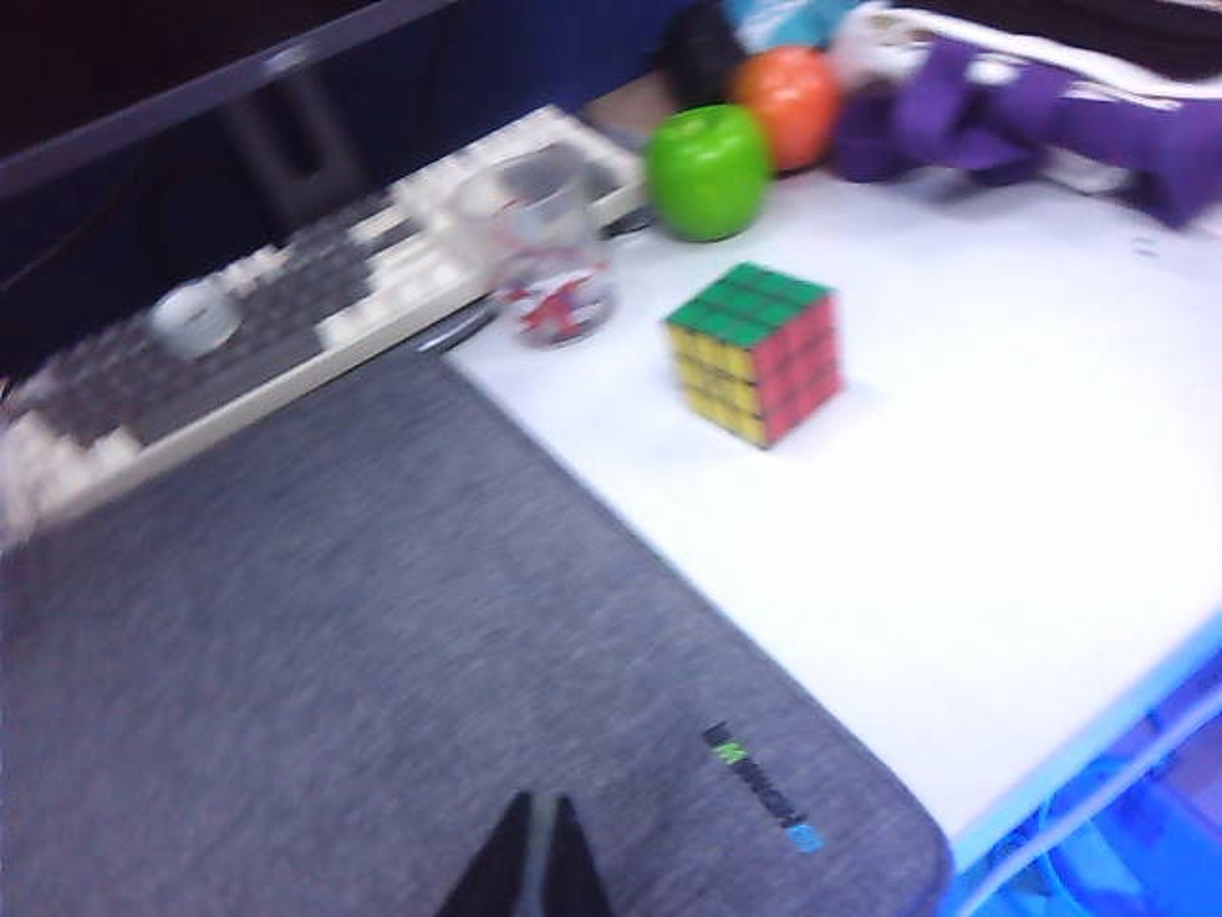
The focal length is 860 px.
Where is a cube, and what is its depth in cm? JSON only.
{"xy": [753, 339], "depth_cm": 37.4}
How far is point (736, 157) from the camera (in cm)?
52.6
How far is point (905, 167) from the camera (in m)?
0.558
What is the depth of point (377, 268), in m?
0.558
